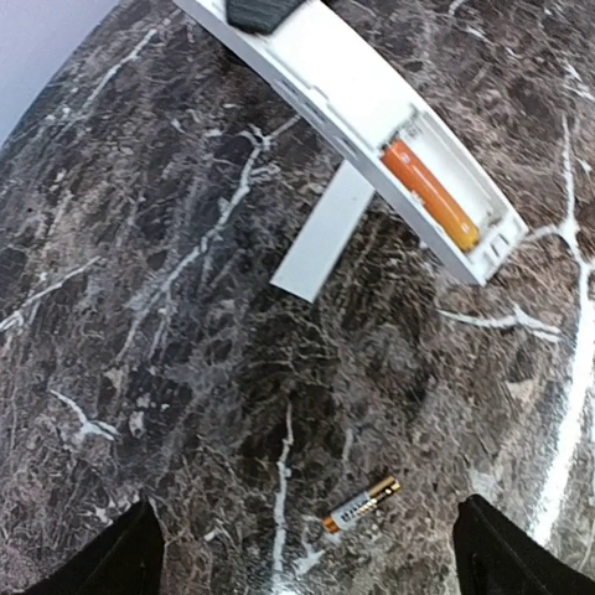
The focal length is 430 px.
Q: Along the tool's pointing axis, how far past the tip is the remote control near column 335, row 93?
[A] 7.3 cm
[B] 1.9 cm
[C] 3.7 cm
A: [A] 7.3 cm
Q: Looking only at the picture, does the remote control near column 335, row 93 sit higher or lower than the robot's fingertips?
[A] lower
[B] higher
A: [B] higher
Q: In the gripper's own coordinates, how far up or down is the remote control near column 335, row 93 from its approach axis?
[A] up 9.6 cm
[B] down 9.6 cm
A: [A] up 9.6 cm
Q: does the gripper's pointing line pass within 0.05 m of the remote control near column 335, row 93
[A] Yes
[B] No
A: [B] No
